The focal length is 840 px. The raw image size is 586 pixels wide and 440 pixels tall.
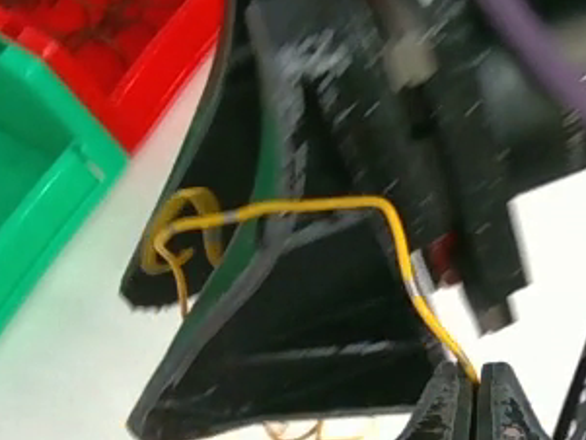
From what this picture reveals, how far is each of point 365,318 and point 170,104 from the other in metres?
0.27

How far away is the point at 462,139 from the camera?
0.15 meters

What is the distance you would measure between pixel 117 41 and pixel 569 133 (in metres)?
0.34

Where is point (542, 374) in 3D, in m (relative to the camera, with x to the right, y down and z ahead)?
(0.138, 0.086, 0.451)

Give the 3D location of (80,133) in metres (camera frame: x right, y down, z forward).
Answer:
(-0.089, -0.037, 0.402)

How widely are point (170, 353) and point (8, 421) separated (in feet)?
0.78

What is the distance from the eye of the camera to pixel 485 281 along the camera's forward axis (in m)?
0.18

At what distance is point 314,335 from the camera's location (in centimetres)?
19.3

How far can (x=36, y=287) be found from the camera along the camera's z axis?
0.43 m

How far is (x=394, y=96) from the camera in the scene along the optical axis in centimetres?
14.2

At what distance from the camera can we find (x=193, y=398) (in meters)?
0.20

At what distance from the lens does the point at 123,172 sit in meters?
0.46

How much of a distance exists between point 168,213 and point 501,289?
0.300ft

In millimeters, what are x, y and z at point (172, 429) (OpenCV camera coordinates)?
(-28, 50, 209)

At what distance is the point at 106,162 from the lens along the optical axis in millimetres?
415

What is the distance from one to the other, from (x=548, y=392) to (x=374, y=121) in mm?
350

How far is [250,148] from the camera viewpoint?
8.75 inches

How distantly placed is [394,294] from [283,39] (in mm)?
69
